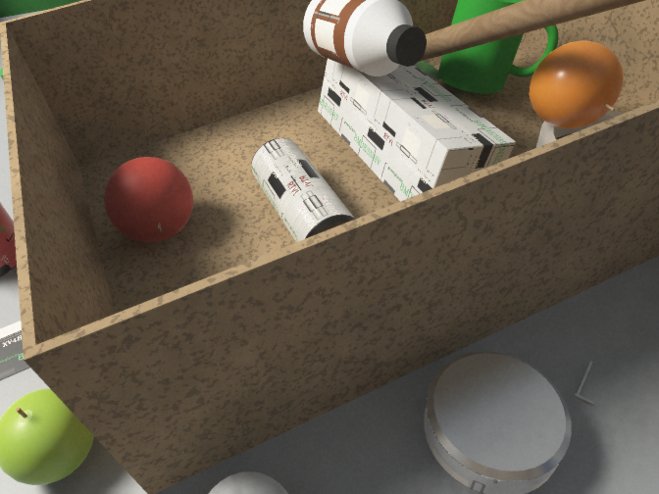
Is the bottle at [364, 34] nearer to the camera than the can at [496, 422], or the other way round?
can
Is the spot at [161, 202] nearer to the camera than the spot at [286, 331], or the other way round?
spot at [286, 331]
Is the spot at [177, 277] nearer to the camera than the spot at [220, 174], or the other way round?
spot at [177, 277]
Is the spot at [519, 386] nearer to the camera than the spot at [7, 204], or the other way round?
spot at [519, 386]
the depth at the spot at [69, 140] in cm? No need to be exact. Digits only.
56
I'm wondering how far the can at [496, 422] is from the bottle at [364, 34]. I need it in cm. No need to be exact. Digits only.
31
